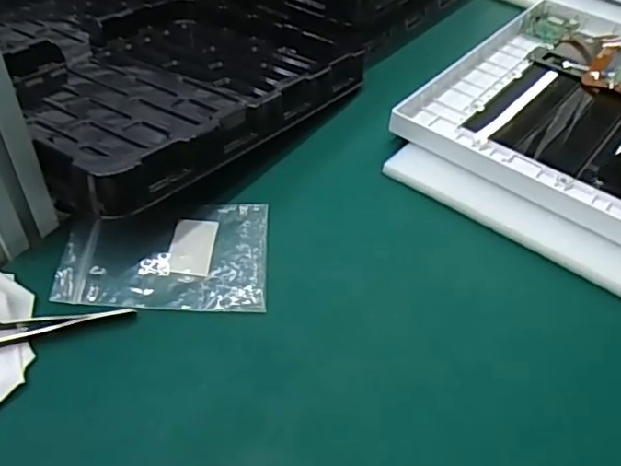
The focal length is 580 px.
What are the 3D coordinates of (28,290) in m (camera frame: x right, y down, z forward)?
(-0.175, 0.036, 0.350)

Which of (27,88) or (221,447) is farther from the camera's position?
(27,88)

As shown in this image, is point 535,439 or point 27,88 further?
point 27,88

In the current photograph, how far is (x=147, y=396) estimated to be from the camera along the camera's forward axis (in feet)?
1.026

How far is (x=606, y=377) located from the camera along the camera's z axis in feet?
1.107

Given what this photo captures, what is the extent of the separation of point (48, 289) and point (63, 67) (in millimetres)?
269

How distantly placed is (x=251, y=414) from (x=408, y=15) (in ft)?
1.522

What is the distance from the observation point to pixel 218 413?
1.014 ft

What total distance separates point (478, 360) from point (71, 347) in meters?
0.238

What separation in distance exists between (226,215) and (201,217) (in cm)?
1.8

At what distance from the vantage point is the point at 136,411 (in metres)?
0.305

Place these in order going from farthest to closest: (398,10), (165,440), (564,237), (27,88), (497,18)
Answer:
(497,18)
(398,10)
(27,88)
(564,237)
(165,440)

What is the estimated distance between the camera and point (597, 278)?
15.37 inches

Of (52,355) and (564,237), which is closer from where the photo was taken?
(52,355)

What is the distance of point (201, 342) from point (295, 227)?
0.111 metres

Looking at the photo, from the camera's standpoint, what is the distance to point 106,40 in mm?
558

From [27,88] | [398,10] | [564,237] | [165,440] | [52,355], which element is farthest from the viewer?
[398,10]

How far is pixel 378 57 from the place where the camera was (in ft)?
1.909

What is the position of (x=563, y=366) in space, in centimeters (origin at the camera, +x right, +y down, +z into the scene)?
(14.4, 7.6, 33.9)

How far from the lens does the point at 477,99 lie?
1.704 feet

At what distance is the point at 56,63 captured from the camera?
20.71 inches

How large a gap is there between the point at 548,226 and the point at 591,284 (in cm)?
4.8

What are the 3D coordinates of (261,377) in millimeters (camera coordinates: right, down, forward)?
(-28, 82, 328)
